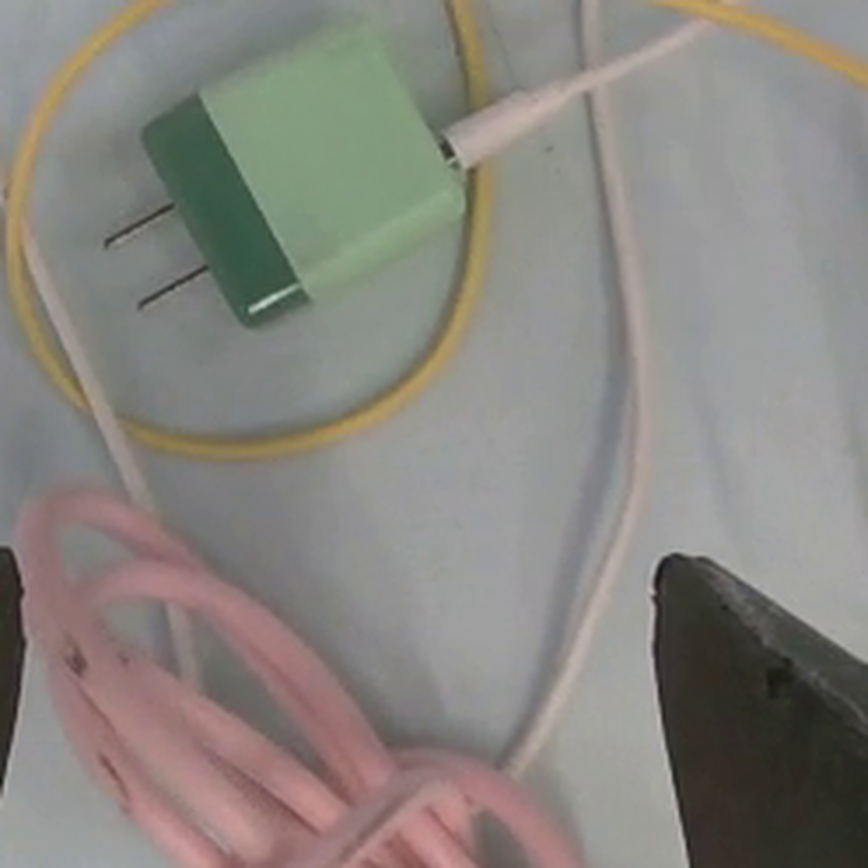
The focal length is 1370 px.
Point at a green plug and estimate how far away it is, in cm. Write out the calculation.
Position in the image: (302, 180)
Opposite edges: (189, 231), (422, 112)
Size in pixels = sqrt((422 - 189)**2 + (231 - 112)**2) = 262 px
Physical size ~ 4.5 cm
Depth = focal length * physical size / size in pixels = 1370 * 4.5 / 262 = 23.5 cm
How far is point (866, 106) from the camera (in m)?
0.254
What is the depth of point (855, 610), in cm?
26.1
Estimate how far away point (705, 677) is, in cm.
12.4
